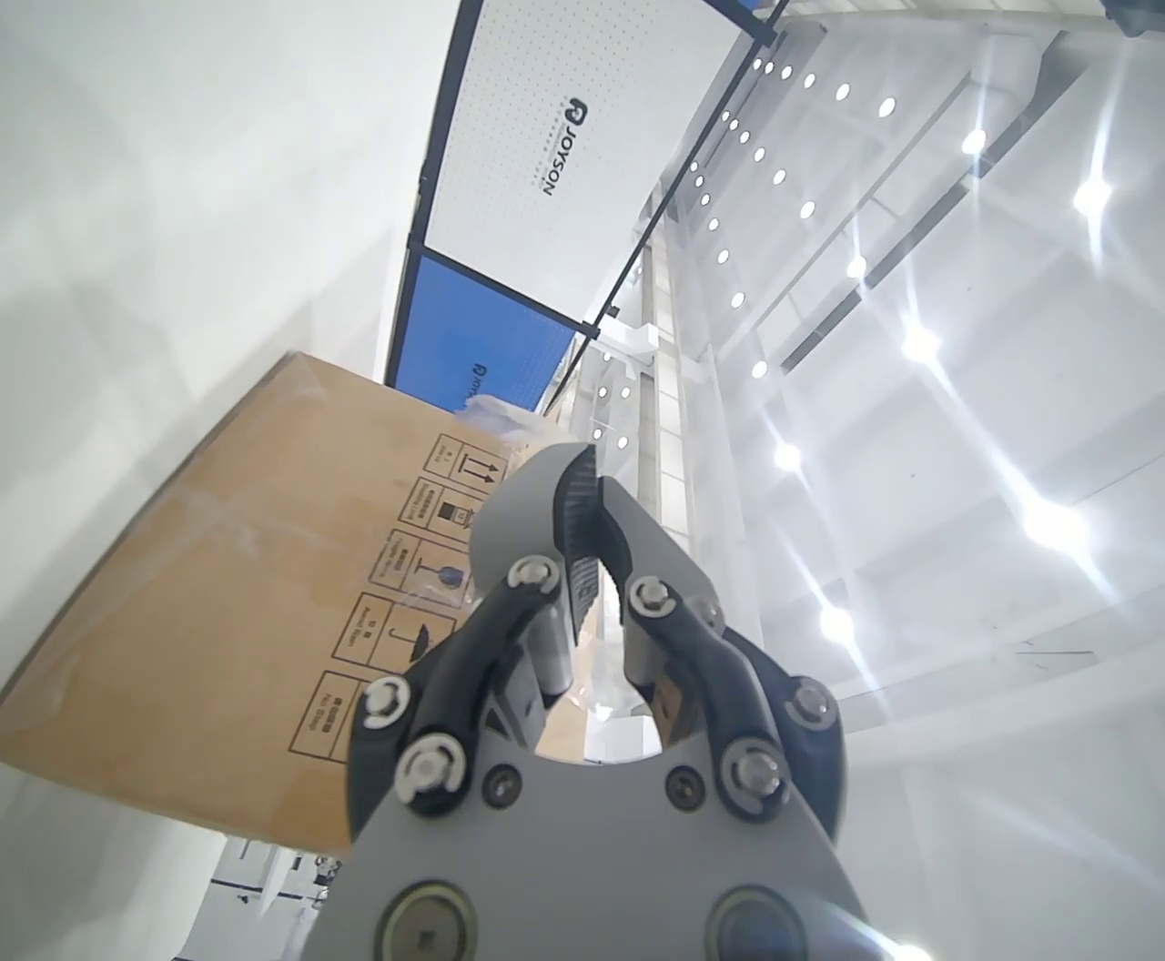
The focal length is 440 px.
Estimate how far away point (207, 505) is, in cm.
20.0
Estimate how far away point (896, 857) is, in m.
3.613
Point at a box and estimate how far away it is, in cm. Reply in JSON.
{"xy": [301, 559], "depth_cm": 20.7}
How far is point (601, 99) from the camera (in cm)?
174.1
